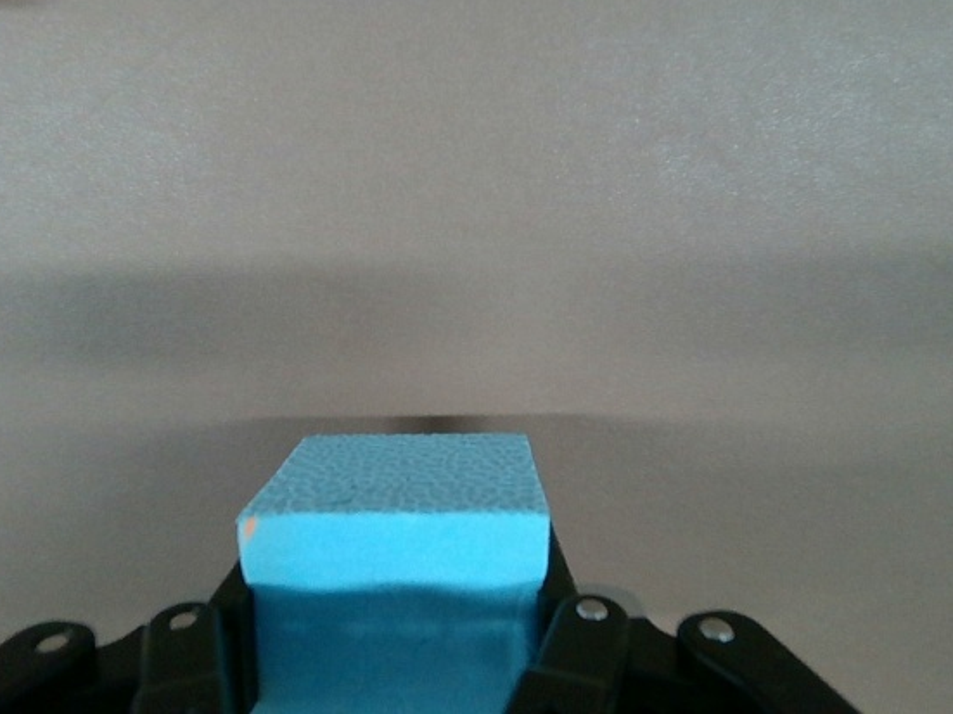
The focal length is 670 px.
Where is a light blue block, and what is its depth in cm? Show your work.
Pixel: (396, 548)
Edge pixels: (244, 573), (545, 573)
Size in pixels = 545 - 244 = 301 px
Actual size ≈ 5.6 cm
Depth = focal length × actual size / size in pixels = 670 × 5.6 / 301 = 12.5 cm
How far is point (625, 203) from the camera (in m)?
0.202
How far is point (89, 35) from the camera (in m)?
0.203
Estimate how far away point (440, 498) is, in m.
0.124
